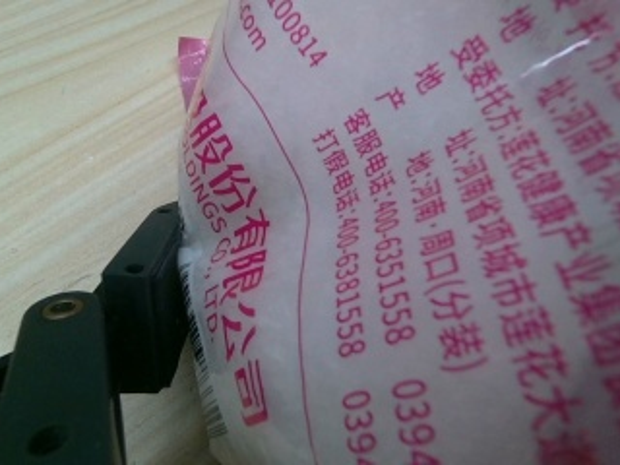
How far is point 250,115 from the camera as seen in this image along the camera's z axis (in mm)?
75

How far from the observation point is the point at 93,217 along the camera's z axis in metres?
0.112

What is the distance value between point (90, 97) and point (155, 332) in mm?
95

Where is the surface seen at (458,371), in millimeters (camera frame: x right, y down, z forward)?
(17, 16, 49)

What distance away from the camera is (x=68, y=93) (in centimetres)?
13.1

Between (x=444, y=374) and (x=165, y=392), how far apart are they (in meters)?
0.068

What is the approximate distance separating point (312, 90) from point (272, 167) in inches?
0.58

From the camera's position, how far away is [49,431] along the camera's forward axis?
1.78 inches

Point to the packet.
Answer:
(456, 233)

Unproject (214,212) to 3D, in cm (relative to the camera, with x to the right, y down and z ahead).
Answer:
(-1.8, -0.4, 8.0)

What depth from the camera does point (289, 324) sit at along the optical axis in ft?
0.205

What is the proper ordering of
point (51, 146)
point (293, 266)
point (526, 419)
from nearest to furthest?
point (526, 419) → point (293, 266) → point (51, 146)

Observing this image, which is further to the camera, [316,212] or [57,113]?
[57,113]

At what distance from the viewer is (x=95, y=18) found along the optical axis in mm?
150

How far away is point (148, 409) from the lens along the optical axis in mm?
91

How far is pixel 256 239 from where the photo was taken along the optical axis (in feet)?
0.243

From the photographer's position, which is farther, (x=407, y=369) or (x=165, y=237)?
(x=165, y=237)
